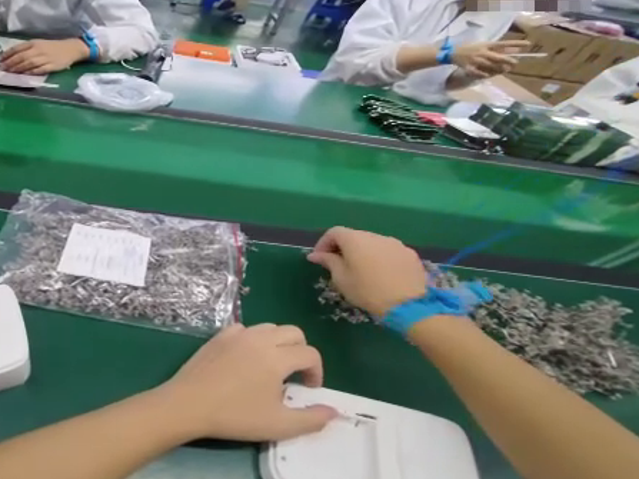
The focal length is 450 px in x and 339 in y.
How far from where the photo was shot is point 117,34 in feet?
2.531

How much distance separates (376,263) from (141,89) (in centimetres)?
56.0

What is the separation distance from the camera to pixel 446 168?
1296mm

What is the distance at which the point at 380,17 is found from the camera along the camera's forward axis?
114.0cm

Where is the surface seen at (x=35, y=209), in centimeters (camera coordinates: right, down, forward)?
(-28.3, -3.6, 40.5)

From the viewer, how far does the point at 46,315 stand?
349 mm

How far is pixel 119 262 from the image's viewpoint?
0.390m

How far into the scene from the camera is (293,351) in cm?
36.5

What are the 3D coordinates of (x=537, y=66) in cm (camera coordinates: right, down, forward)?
(127.6, -146.3, 345.0)

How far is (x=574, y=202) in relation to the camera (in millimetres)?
1364

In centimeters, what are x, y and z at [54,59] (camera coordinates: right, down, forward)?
(-45.4, -43.5, 67.8)

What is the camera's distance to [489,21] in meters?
1.295

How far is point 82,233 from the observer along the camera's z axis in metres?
0.386
